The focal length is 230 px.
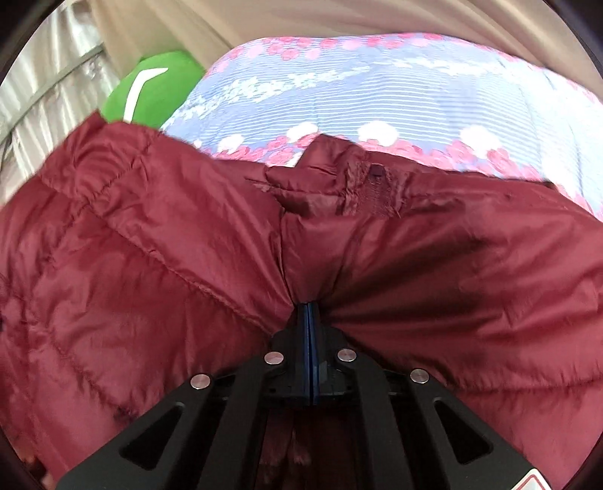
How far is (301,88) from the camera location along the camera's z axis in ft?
0.905

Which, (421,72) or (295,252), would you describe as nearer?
(295,252)

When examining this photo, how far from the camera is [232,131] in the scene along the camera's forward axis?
0.291 meters

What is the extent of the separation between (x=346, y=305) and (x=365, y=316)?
0.038 feet

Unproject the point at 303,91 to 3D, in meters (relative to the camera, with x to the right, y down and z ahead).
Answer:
(0.003, -0.218, 0.268)

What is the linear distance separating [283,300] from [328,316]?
0.025 meters

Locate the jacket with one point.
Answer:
[151, 245]

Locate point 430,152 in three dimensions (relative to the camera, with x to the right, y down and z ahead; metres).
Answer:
(0.106, -0.079, 0.158)

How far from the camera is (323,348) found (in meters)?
0.083

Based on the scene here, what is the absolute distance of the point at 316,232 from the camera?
0.128 m

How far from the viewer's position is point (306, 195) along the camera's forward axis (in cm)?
15.0

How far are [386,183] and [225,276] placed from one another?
0.112 metres

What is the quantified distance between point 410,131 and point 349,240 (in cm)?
13.1

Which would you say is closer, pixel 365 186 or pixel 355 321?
pixel 355 321

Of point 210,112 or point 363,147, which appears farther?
point 210,112

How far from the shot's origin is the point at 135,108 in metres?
0.377

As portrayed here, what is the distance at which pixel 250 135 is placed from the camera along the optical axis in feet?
0.888

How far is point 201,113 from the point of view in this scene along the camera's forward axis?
0.369 m
